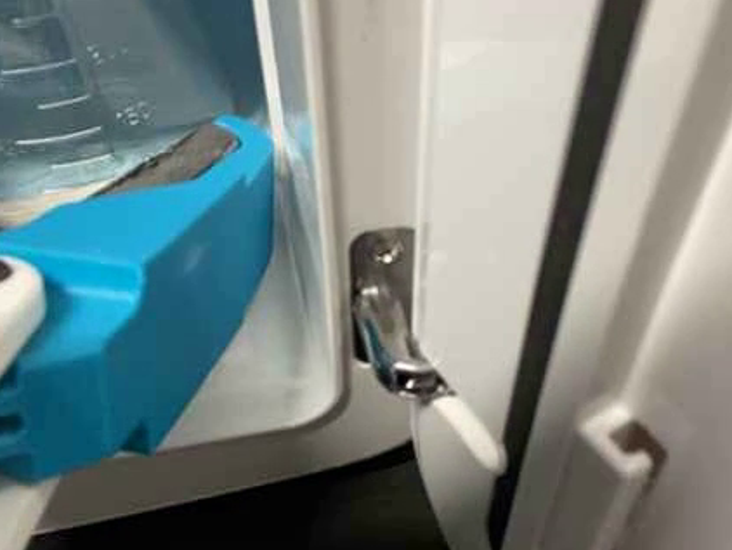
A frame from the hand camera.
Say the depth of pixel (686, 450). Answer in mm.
Looks like 85 mm.

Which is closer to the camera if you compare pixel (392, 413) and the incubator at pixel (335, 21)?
The incubator at pixel (335, 21) is nearer.

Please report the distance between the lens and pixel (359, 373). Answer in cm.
Depth: 15.2 cm.

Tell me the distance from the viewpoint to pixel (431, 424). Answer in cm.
Roughly 13.6 cm from the viewpoint.

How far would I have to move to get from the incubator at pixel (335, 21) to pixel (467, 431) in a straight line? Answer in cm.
Estimated: 6.7 cm.

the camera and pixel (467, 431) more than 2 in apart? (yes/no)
Yes

